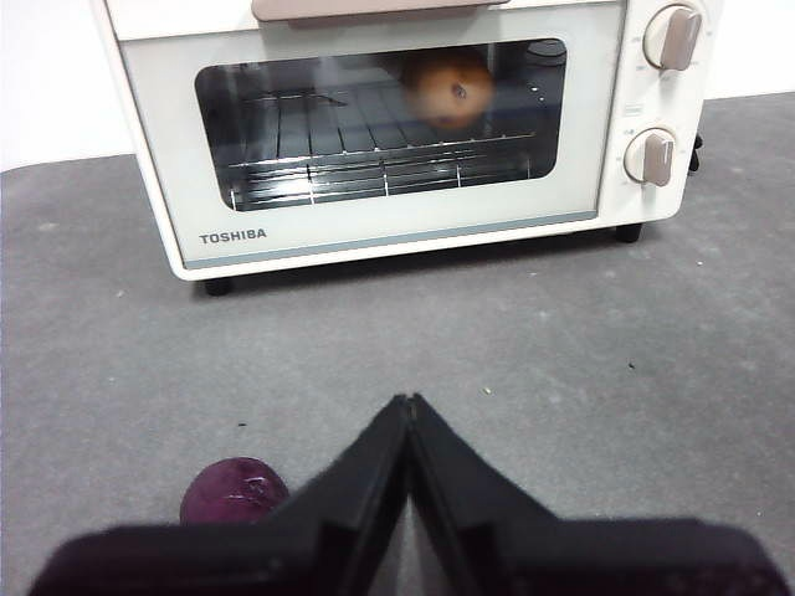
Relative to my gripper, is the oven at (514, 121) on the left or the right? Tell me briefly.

I'd say right.

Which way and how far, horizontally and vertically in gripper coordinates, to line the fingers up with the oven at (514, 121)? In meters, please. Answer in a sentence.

It's 0.069 metres right and 0.051 metres up in the gripper's frame.

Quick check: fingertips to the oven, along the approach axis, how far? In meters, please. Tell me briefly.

Approximately 0.279 metres.

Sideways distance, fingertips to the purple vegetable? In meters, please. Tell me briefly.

Close to 0.064 metres left.

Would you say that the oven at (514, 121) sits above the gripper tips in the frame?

Yes.

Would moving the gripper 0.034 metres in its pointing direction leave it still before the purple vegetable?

Yes.

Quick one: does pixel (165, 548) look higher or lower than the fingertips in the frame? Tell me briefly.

In the frame, pixel (165, 548) appears lower than the fingertips.

